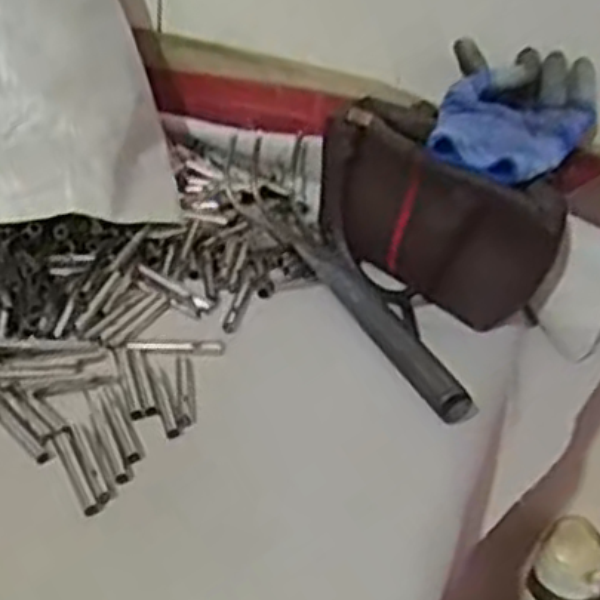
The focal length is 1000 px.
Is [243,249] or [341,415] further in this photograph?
[243,249]

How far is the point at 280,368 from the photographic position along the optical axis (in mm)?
662

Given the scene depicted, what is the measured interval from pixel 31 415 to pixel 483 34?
44.1cm

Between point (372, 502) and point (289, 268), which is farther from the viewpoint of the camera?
point (289, 268)

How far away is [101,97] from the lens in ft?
2.43

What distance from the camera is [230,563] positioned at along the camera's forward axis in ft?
1.71

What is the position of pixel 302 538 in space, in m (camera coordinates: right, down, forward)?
(0.002, 0.129, 0.533)

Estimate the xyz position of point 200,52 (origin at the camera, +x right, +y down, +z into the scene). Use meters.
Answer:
(-0.086, -0.213, 0.862)

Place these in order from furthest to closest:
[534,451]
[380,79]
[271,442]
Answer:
1. [380,79]
2. [534,451]
3. [271,442]

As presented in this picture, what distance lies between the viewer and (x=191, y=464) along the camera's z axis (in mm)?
587

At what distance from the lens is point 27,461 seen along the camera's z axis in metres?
0.58

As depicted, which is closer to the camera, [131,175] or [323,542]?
[323,542]

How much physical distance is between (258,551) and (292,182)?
0.41 m

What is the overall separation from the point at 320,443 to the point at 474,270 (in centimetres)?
19.9

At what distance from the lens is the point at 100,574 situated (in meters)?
0.52

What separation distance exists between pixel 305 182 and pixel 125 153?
0.18 meters

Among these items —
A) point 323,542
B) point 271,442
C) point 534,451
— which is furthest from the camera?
point 534,451

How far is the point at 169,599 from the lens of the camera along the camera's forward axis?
1.659 ft

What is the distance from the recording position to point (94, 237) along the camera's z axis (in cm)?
75.2

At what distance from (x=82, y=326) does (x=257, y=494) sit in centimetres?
19.9

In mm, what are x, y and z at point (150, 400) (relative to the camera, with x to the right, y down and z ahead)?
(-96, 65, 637)

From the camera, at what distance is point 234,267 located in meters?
0.76

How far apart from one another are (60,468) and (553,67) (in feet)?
1.51
